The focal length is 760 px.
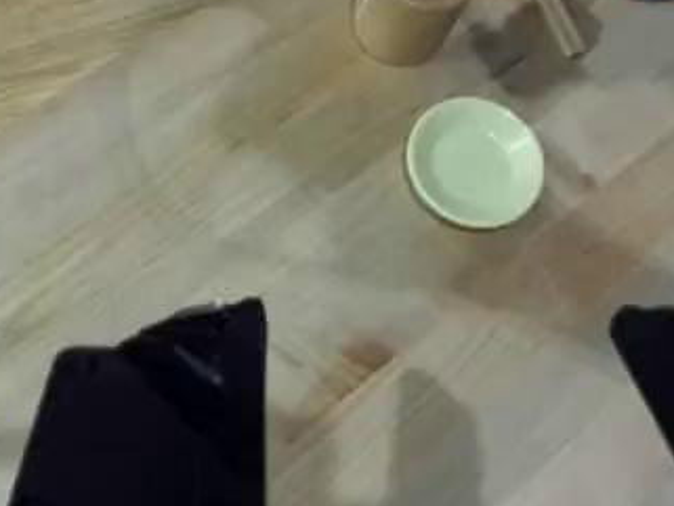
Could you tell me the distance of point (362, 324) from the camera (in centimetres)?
40.9

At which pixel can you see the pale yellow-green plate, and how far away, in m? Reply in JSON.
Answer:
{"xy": [475, 162], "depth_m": 0.447}

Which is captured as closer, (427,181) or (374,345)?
(374,345)

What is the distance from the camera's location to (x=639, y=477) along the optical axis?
0.415 meters

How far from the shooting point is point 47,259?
1.263 ft

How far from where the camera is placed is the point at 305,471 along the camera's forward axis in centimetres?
38.0

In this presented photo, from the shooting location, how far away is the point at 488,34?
48.0 cm

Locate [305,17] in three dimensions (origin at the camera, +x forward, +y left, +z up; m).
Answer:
(0.459, 0.019, 0.140)

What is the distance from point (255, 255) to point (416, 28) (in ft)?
0.503

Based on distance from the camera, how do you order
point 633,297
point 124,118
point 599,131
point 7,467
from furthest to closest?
point 599,131 → point 633,297 → point 124,118 → point 7,467

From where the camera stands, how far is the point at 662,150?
47.9cm

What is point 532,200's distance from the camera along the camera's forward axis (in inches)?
17.24

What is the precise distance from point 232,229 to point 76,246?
0.082 m

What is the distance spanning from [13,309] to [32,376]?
0.118ft

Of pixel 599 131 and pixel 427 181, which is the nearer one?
pixel 427 181

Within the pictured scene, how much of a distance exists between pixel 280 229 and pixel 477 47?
0.563ft

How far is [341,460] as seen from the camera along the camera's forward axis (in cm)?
38.5

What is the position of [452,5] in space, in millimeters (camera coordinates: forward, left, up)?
(413, -60, 130)
